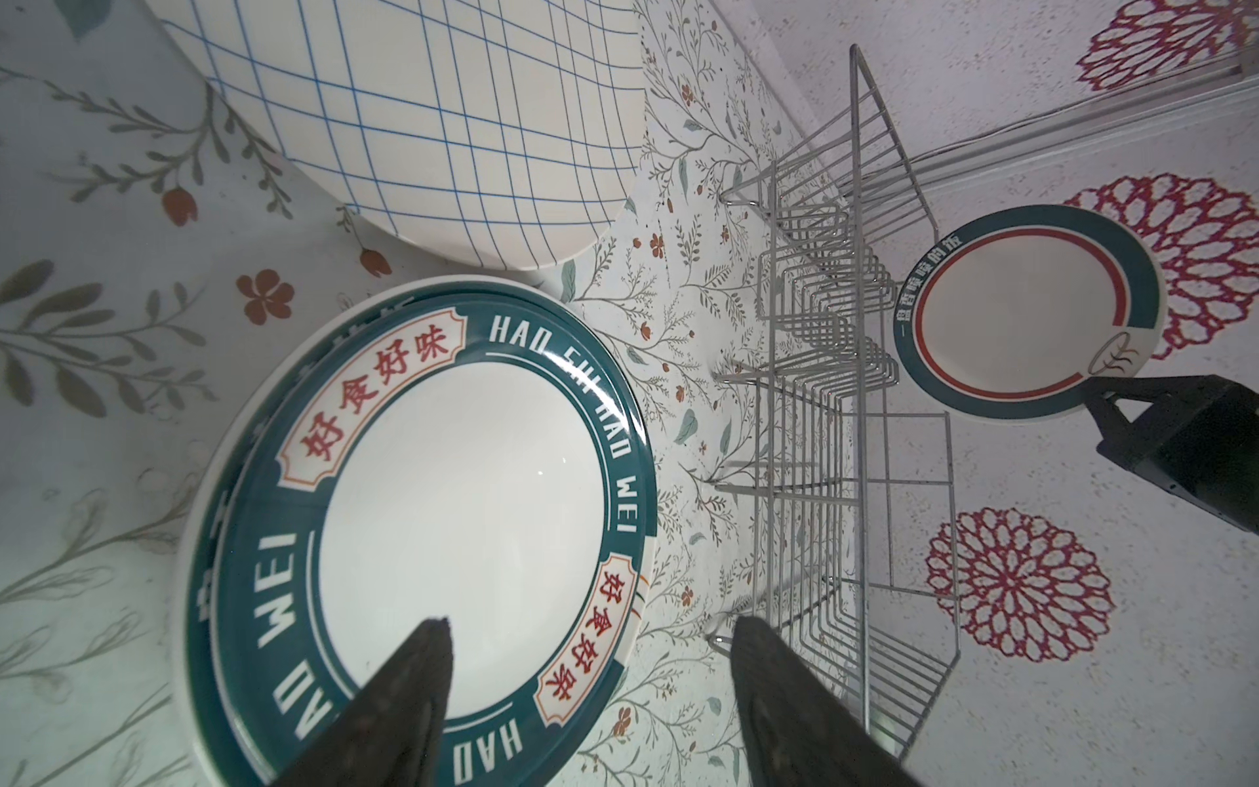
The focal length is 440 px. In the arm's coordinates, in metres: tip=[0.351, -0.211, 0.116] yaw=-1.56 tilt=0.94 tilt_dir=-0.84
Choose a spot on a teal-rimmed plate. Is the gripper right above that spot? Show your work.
Teal-rimmed plate: pixel (387, 515)
Where the gripper would land: (402, 551)
Error right in the picture ≈ -0.006 m
Error up in the picture ≈ 0.013 m
Picture right, in the arm's axes = (cos(yaw), sin(yaw)) = (cos(-1.56), sin(-1.56)) = (0.011, -1.000)
Picture up, in the arm's axes = (-sin(yaw), cos(yaw)) = (1.000, 0.011)
Move = error right × picture right + error up × picture up = -0.006 × (0.011, -1.000) + 0.013 × (1.000, 0.011) = (0.013, 0.006) m
Target = tip + move = (0.351, -0.211) + (0.013, 0.006) = (0.364, -0.205) m
Length of the move = √(0.013² + 0.006²) = 0.014 m
Lined up (within 0.02 m)? 0.014 < 0.02, so yes
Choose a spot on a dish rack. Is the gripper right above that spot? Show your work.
Dish rack: pixel (802, 597)
Where the gripper would land: (402, 551)
Error right in the picture ≈ 0.417 m
Error up in the picture ≈ -0.121 m
Picture right, in the arm's axes = (cos(yaw), sin(yaw)) = (cos(-1.56), sin(-1.56)) = (0.011, -1.000)
Picture up, in the arm's axes = (-sin(yaw), cos(yaw)) = (1.000, 0.011)
Move = error right × picture right + error up × picture up = 0.417 × (0.011, -1.000) + (-0.121) × (1.000, 0.011) = (-0.116, -0.418) m
Target = tip + move = (0.351, -0.211) + (-0.116, -0.418) = (0.235, -0.629) m
Length of the move = √((-0.116)² + (-0.418)²) = 0.434 m
Lined up (within 0.02 m)? 0.434 ≥ 0.02, so no
